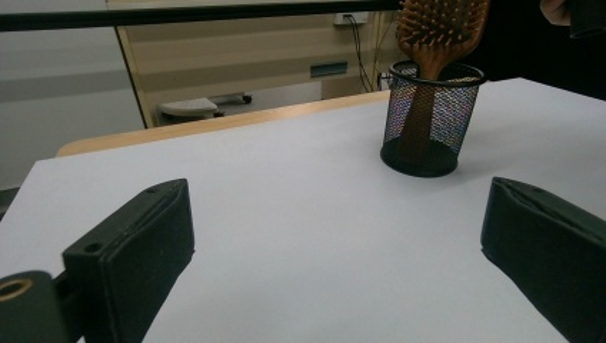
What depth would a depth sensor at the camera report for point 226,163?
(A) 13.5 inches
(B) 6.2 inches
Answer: (A) 13.5 inches
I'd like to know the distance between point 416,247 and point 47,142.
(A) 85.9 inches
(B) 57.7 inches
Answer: (B) 57.7 inches
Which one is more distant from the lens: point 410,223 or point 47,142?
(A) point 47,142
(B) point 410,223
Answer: (A) point 47,142
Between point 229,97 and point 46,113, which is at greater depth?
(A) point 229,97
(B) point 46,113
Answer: (A) point 229,97
